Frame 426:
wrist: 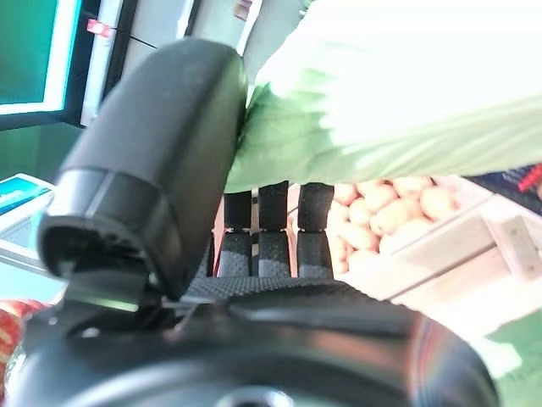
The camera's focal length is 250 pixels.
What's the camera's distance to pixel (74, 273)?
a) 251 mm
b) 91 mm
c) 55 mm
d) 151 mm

c)

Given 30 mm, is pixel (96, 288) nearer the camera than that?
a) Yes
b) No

b)

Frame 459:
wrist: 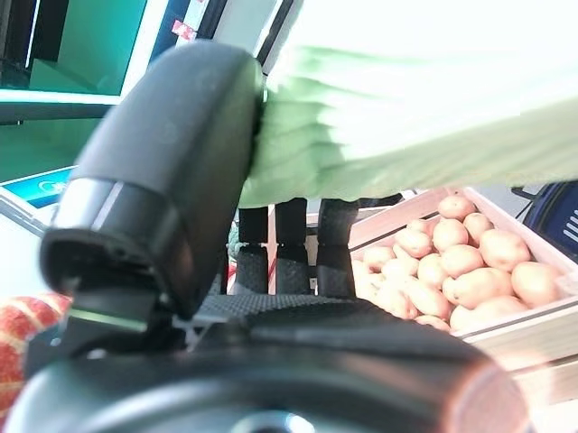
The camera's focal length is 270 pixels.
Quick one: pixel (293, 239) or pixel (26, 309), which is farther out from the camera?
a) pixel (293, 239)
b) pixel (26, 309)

b)

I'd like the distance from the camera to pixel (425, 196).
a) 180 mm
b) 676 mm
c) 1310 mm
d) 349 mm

b)

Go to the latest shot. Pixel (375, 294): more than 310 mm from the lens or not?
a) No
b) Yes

b)

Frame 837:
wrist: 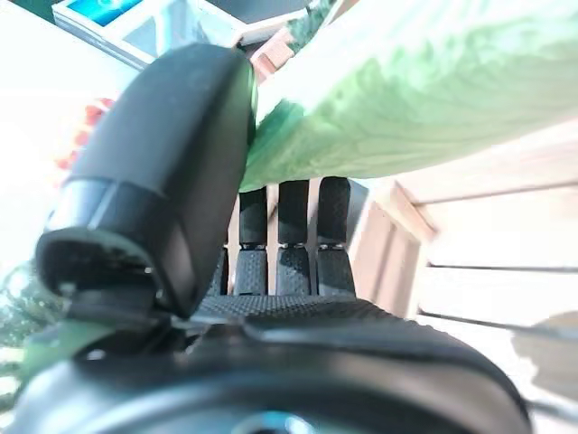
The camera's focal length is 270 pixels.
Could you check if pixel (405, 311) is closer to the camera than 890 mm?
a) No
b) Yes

b)

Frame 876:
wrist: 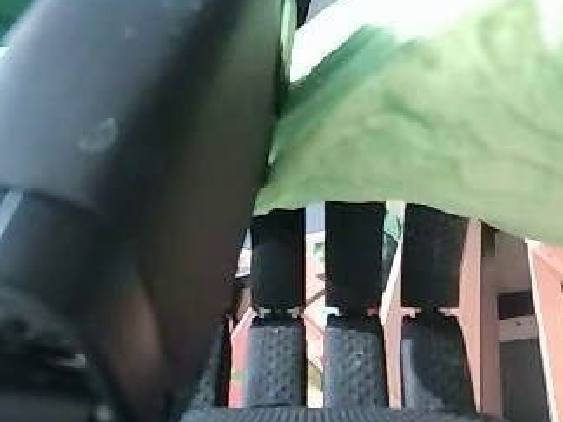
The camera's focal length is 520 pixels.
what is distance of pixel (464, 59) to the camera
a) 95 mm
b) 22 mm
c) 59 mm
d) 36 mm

a)

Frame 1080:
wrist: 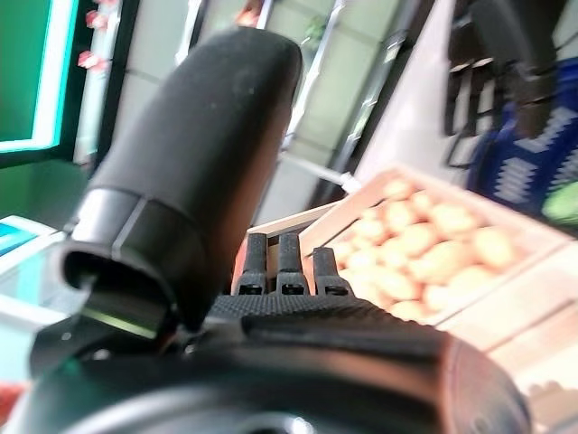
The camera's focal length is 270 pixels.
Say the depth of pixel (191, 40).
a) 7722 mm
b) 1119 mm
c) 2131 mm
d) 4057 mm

c)

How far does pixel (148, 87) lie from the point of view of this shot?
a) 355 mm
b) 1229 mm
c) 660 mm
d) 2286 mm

d)

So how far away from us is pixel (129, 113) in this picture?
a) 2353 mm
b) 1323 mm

a)

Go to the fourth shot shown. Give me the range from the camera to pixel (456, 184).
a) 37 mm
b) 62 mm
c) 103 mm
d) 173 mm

c)

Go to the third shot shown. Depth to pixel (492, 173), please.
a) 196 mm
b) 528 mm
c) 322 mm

c)

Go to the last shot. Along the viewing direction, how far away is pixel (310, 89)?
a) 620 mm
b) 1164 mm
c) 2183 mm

c)

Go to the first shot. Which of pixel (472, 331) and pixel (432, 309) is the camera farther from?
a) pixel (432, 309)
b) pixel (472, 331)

a)

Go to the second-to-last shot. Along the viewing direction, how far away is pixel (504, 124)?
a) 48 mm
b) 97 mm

b)

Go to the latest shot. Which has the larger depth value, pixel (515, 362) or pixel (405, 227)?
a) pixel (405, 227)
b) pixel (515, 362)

a)

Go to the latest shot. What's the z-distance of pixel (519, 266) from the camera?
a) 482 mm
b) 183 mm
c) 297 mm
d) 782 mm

c)

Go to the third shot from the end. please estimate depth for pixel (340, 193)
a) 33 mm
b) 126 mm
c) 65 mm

b)

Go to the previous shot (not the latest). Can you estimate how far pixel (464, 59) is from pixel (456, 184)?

23 mm

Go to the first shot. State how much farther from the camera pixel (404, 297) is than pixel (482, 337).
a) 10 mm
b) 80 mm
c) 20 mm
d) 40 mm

b)

